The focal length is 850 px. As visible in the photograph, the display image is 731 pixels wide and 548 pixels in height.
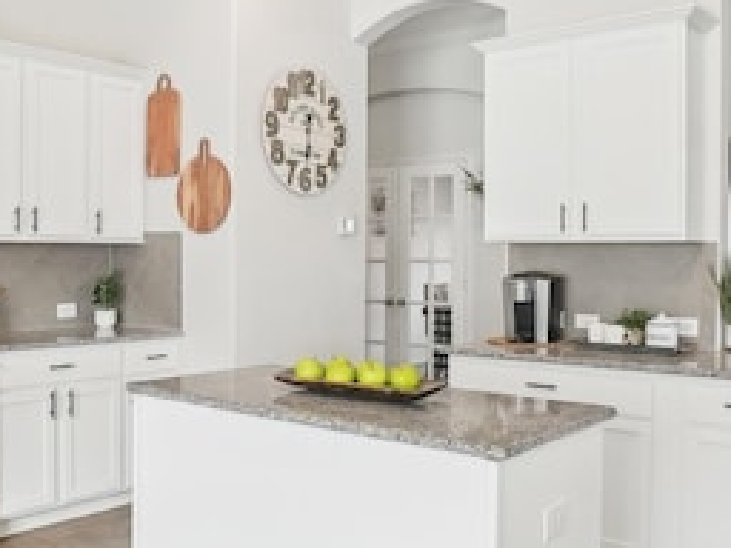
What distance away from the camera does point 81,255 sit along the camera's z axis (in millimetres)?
4829

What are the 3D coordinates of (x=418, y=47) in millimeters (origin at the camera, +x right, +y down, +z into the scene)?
(382, -1764, 6680)

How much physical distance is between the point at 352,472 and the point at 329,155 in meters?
3.05

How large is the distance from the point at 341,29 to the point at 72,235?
6.48 feet

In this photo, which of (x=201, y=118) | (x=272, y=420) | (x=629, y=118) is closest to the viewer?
(x=272, y=420)

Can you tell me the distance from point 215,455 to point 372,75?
496cm

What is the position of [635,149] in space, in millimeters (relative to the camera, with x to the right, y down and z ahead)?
(1154, -540, 3829)

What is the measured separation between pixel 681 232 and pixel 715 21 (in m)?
0.93

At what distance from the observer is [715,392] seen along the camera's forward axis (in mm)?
3393

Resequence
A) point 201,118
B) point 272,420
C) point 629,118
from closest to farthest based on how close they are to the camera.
point 272,420
point 629,118
point 201,118

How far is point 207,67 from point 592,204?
2108 millimetres

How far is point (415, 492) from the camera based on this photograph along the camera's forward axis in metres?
2.06

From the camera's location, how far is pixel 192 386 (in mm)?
2619

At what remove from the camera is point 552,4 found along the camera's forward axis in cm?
426

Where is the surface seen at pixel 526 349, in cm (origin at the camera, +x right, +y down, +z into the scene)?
(71, 34, 392)

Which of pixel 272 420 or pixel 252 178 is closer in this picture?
pixel 272 420

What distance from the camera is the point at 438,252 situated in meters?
6.71

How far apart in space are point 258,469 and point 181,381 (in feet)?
1.69

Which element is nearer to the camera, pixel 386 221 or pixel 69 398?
pixel 69 398

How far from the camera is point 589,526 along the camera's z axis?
7.84 ft

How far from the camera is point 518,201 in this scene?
4134 millimetres

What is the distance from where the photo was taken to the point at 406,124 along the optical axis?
272 inches

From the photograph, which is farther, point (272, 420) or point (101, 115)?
point (101, 115)
